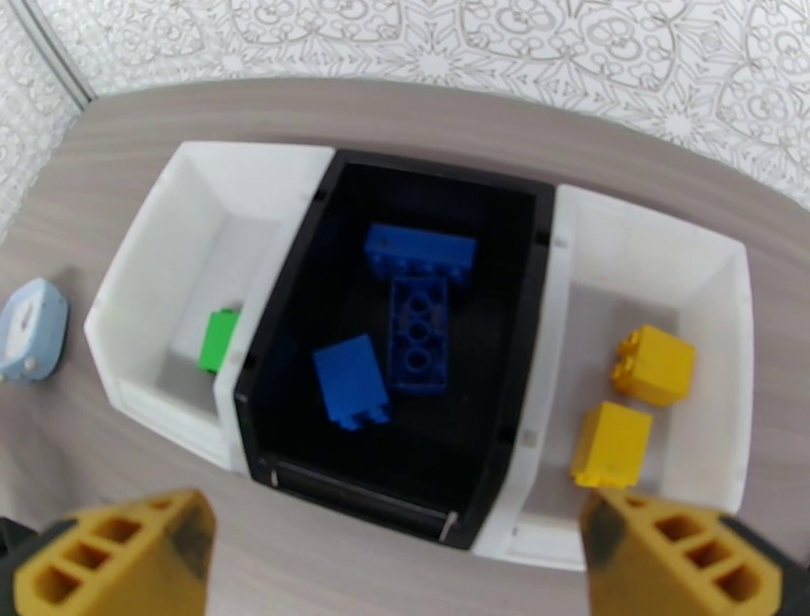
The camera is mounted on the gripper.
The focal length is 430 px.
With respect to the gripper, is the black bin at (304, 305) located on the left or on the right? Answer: Left, judging by the image.
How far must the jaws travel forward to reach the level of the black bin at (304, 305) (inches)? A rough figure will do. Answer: 5 inches more.
